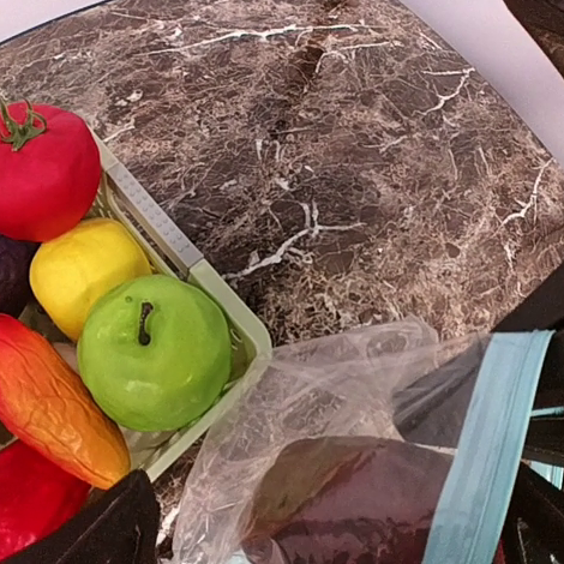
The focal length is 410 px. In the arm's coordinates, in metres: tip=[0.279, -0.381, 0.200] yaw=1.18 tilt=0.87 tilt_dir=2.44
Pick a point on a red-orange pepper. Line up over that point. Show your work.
Red-orange pepper: pixel (13, 498)
Where the gripper would land: (232, 461)
Error right in the image ≈ -0.126 m
Error up in the image ≈ -0.030 m
Image right, in the arm's axes = (cos(yaw), sin(yaw)) = (cos(1.18), sin(1.18)) = (0.381, 0.925)
Image up, in the arm's axes = (-sin(yaw), cos(yaw)) = (-0.925, 0.381)
Move = error right × image right + error up × image up = -0.126 × (0.381, 0.925) + (-0.030) × (-0.925, 0.381) = (-0.020, -0.128) m
Goal = tip + move = (0.279, -0.381) + (-0.020, -0.128) = (0.259, -0.509) m
Distance to move = √((-0.020)² + (-0.128)²) = 0.130 m
Lined up to begin with (within 0.02 m)? 0.130 ≥ 0.02, so no
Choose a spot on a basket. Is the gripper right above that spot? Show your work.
Basket: pixel (123, 201)
Where the gripper would land: (232, 461)
Error right in the image ≈ -0.083 m
Error up in the image ≈ 0.140 m
Image right, in the arm's axes = (cos(yaw), sin(yaw)) = (cos(1.18), sin(1.18)) = (0.381, 0.925)
Image up, in the arm's axes = (-sin(yaw), cos(yaw)) = (-0.925, 0.381)
Move = error right × image right + error up × image up = -0.083 × (0.381, 0.925) + 0.140 × (-0.925, 0.381) = (-0.161, -0.023) m
Goal = tip + move = (0.279, -0.381) + (-0.161, -0.023) = (0.118, -0.404) m
Distance to move = √((-0.161)² + (-0.023)²) = 0.163 m
Lined up (within 0.02 m)? 0.163 ≥ 0.02, so no
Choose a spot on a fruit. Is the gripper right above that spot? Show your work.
Fruit: pixel (155, 342)
Where the gripper would land: (232, 461)
Error right in the image ≈ -0.049 m
Error up in the image ≈ 0.054 m
Image right, in the arm's axes = (cos(yaw), sin(yaw)) = (cos(1.18), sin(1.18)) = (0.381, 0.925)
Image up, in the arm's axes = (-sin(yaw), cos(yaw)) = (-0.925, 0.381)
Move = error right × image right + error up × image up = -0.049 × (0.381, 0.925) + 0.054 × (-0.925, 0.381) = (-0.069, -0.025) m
Goal = tip + move = (0.279, -0.381) + (-0.069, -0.025) = (0.210, -0.406) m
Distance to move = √((-0.069)² + (-0.025)²) = 0.073 m
Lined up (within 0.02 m)? 0.073 ≥ 0.02, so no
